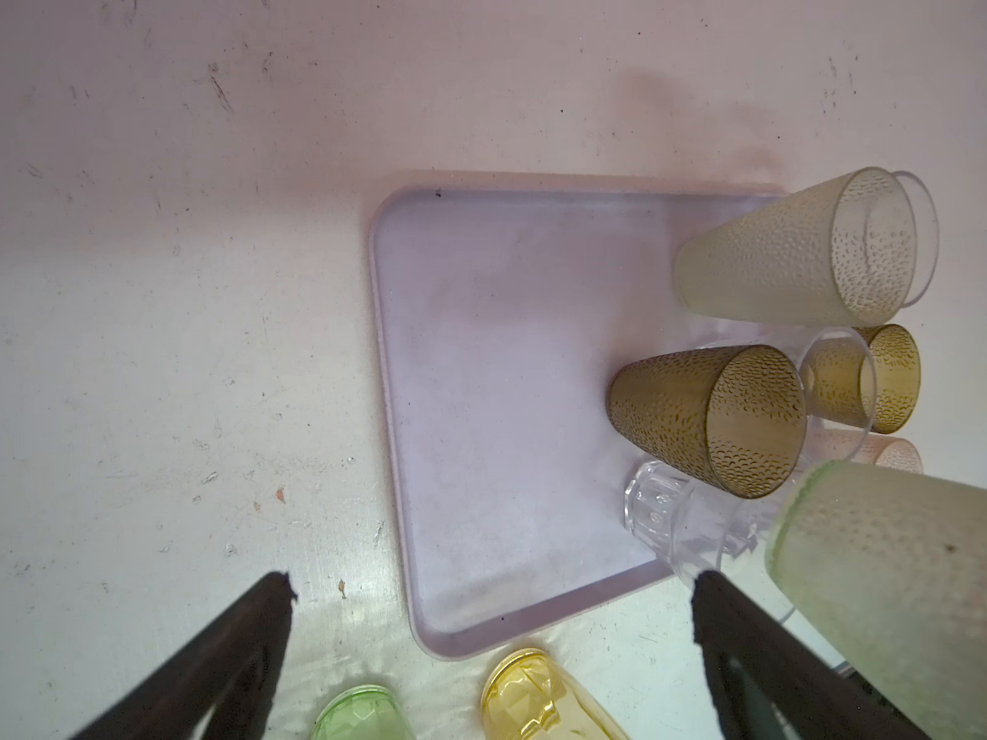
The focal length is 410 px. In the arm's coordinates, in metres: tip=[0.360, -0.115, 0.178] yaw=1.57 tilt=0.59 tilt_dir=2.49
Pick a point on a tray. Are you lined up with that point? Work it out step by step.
Tray: pixel (473, 384)
Spot straight below the gripper: (388, 456)
Error right in the picture ~ 0.053 m
Error up in the picture ~ 0.038 m
Picture right, in the arm's axes = (cos(yaw), sin(yaw)) = (cos(1.57), sin(1.57)) = (0.001, 1.000)
Picture up, in the arm's axes = (-sin(yaw), cos(yaw)) = (-1.000, 0.001)
Move = error right * picture right + error up * picture up = 0.053 * (0.001, 1.000) + 0.038 * (-1.000, 0.001) = (-0.038, 0.053) m
Goal = tip + move = (0.360, -0.115) + (-0.038, 0.053) = (0.322, -0.062) m
Distance to move = sqrt((-0.038)**2 + 0.053**2) = 0.065 m
Lined up (within 0.02 m)? 0.065 >= 0.02, so no
